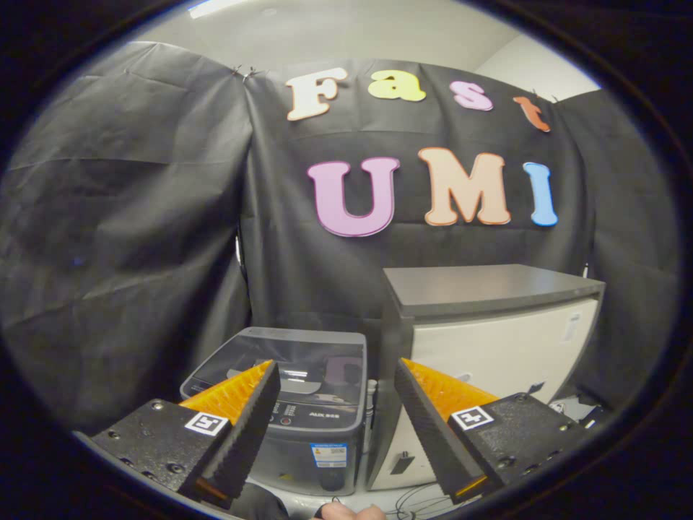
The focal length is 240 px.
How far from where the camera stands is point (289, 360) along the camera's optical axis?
1.573ft

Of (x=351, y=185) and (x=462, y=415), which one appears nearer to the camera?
(x=462, y=415)

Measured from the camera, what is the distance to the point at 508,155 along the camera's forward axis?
25.84 inches

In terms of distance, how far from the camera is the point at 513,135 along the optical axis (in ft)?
2.110

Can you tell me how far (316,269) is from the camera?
32.07 inches

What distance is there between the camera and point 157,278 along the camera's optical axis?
1.511ft

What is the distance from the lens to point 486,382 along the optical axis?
240 mm

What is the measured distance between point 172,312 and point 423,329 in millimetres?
605

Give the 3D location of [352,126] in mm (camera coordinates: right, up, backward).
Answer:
(25, 545, -712)

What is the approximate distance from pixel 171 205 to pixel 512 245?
1.092 m

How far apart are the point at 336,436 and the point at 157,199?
0.718 metres

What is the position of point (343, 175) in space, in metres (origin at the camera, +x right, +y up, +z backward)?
(-0.007, 0.327, -0.749)

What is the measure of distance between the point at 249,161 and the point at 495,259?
949mm

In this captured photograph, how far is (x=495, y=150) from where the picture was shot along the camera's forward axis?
66.0 cm

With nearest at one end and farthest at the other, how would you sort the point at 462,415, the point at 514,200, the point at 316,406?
the point at 462,415, the point at 316,406, the point at 514,200

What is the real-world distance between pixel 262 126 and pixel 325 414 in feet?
3.318

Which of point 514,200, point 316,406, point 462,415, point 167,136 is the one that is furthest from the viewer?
point 514,200

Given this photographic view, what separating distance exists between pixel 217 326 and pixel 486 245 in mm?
936

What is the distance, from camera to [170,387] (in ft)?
1.411

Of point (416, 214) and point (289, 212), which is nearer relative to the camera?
point (416, 214)

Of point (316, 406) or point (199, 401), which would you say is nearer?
point (199, 401)

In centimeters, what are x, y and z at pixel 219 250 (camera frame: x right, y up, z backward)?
(-39.3, 3.8, -66.1)

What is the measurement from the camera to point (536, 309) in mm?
220
